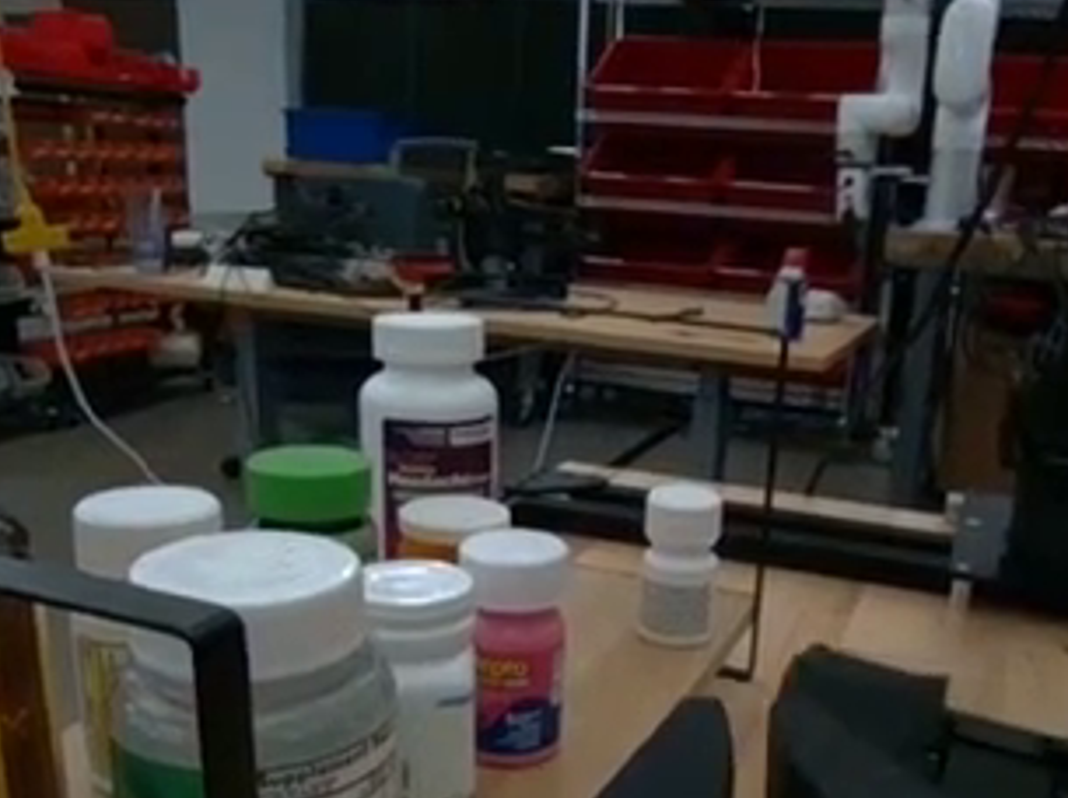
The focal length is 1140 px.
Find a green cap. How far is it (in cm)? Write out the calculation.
Location: (306, 477)
Edges: (250, 484), (369, 484)
Apparent size = 369 - 250 = 119 px
Real size: about 4.1 cm
Depth = focal length * real size / apparent size = 1140 * 4.1 / 119 = 39.3 cm
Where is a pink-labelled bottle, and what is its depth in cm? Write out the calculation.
Location: (516, 565)
Edges: (514, 530), (514, 764)
Apparent size = 764 - 530 = 234 px
Real size: about 8.6 cm
Depth = focal length * real size / apparent size = 1140 * 8.6 / 234 = 41.9 cm
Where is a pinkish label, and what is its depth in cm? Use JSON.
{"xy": [523, 677], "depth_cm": 40.3}
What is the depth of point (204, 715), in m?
0.179
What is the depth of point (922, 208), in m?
2.356
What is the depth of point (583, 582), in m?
0.607
